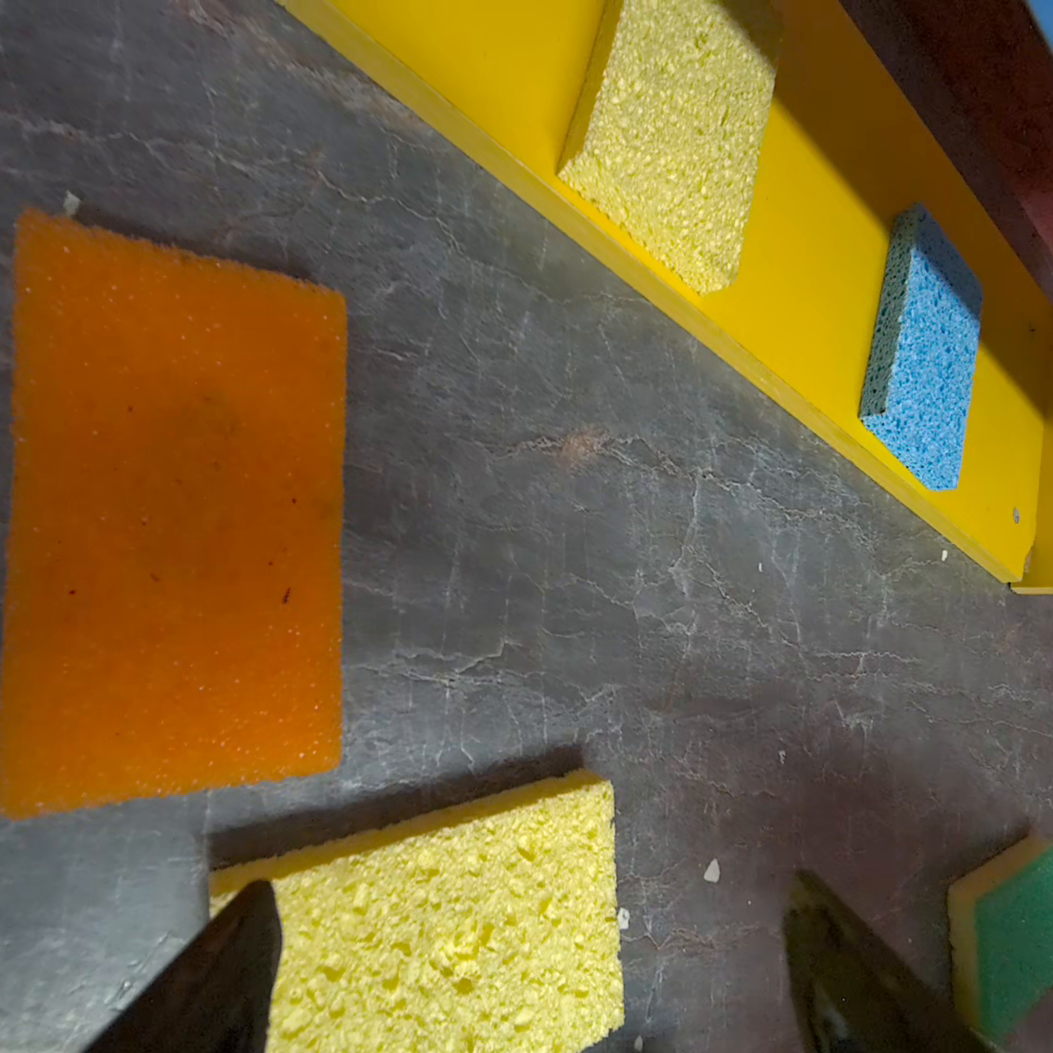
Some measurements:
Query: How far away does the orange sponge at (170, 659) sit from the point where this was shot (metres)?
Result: 0.138 m or so.
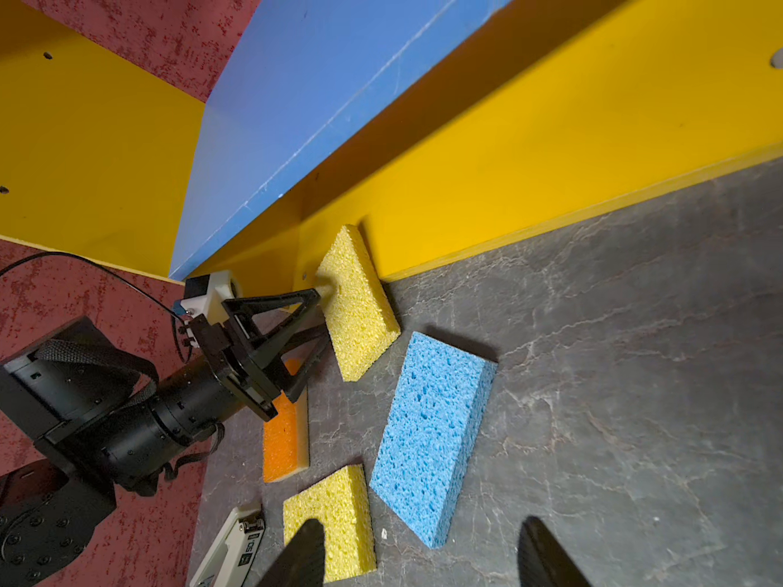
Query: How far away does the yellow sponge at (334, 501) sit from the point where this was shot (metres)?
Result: 0.323 m or so.
